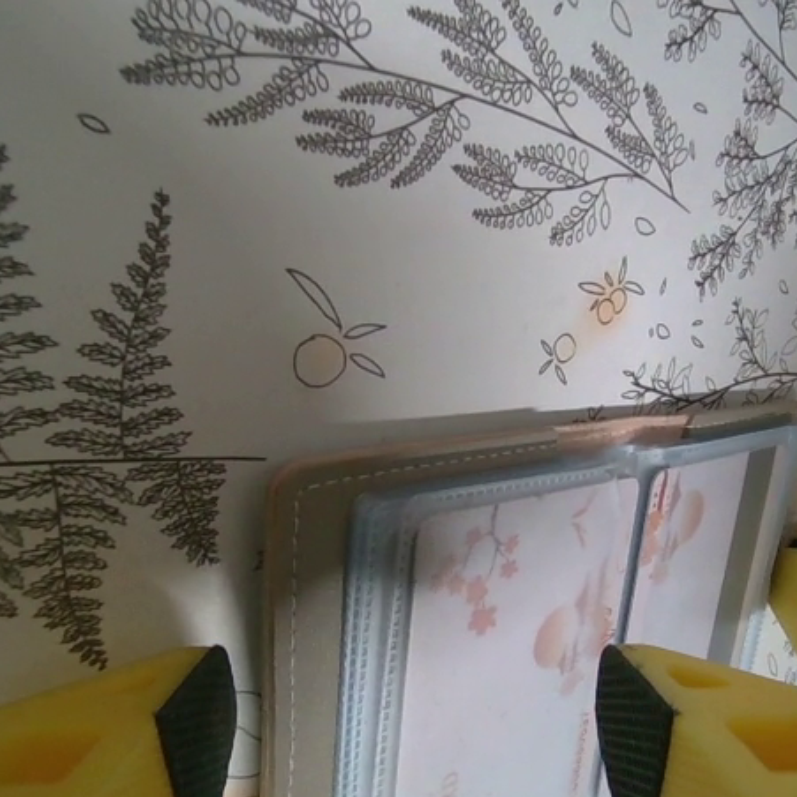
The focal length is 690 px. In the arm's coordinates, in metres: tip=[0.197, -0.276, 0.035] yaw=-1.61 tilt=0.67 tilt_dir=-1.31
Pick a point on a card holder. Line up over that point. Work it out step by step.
Card holder: pixel (317, 603)
Going straight down, the gripper lands at: (356, 631)
Offset right in the picture: about -0.006 m
Offset up in the picture: about 0.006 m
Picture right, in the arm's axes = (cos(yaw), sin(yaw)) = (cos(-1.61), sin(-1.61)) = (-0.039, -0.999)
Picture up, in the arm's axes = (-sin(yaw), cos(yaw)) = (0.999, -0.039)
Move = offset right * picture right + offset up * picture up = -0.006 * (-0.039, -0.999) + 0.006 * (0.999, -0.039) = (0.006, 0.006) m
New position = tip + move = (0.197, -0.276) + (0.006, 0.006) = (0.203, -0.270) m
Length of the move = sqrt(0.006^2 + 0.006^2) = 0.008 m
Lined up before the move (within 0.02 m)? 0.008 < 0.02, so yes
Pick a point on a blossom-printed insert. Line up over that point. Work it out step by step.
Blossom-printed insert: pixel (511, 619)
Going straight down, the gripper lands at: (356, 631)
Offset right in the picture: about 0.031 m
Offset up in the picture: about -0.009 m
Picture right, in the arm's axes = (cos(yaw), sin(yaw)) = (cos(-1.61), sin(-1.61)) = (-0.039, -0.999)
Picture up, in the arm's axes = (-sin(yaw), cos(yaw)) = (0.999, -0.039)
Move = offset right * picture right + offset up * picture up = 0.031 * (-0.039, -0.999) + (-0.009) * (0.999, -0.039) = (-0.010, -0.031) m
New position = tip + move = (0.197, -0.276) + (-0.010, -0.031) = (0.187, -0.307) m
Length of the move = sqrt((-0.010)^2 + (-0.031)^2) = 0.033 m
Lined up before the move (within 0.02 m)? 0.033 >= 0.02, so no
